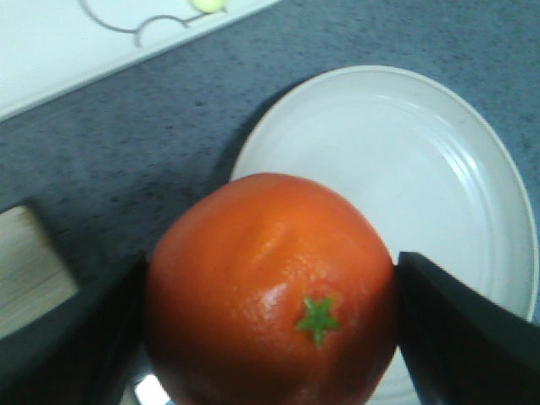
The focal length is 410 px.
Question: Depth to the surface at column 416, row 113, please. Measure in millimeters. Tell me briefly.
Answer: The range from the camera to the surface at column 416, row 113 is 266 millimeters.

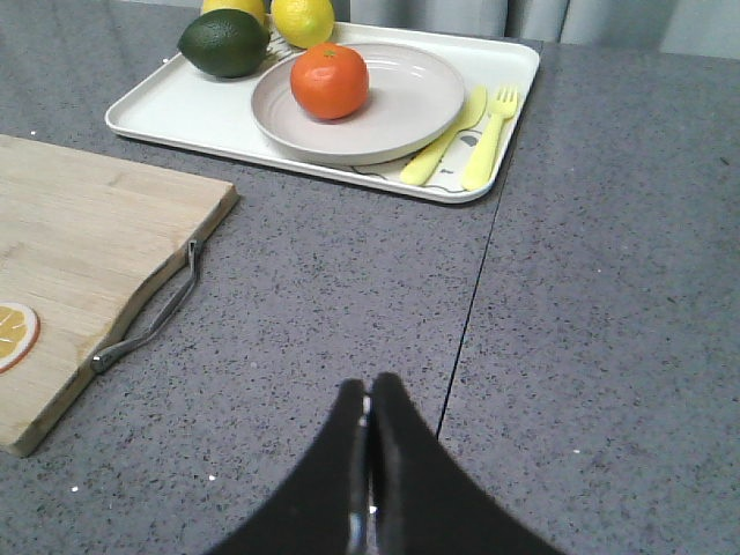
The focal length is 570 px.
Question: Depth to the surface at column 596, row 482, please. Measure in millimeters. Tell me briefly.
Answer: The range from the camera to the surface at column 596, row 482 is 298 millimeters.

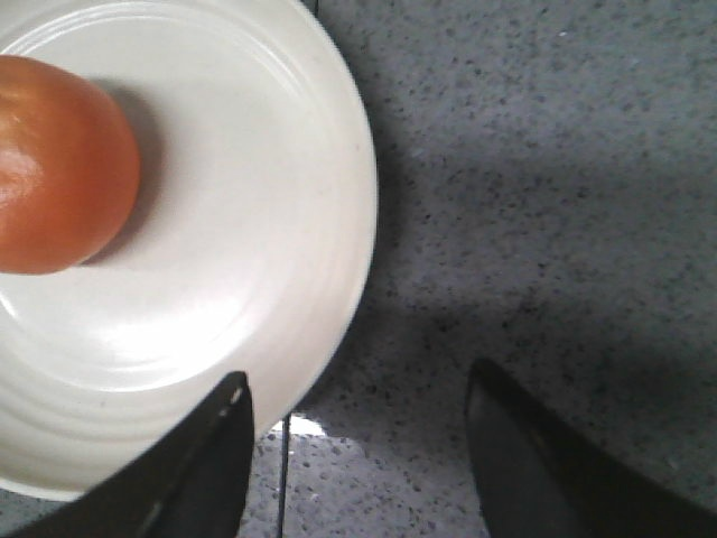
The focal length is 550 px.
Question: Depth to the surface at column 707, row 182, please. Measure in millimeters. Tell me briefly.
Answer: The range from the camera to the surface at column 707, row 182 is 201 millimeters.

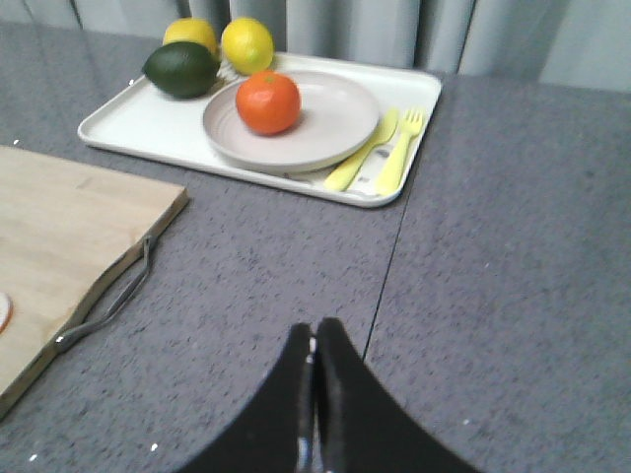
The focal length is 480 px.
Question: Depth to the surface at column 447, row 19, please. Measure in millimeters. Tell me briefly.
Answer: The range from the camera to the surface at column 447, row 19 is 628 millimeters.

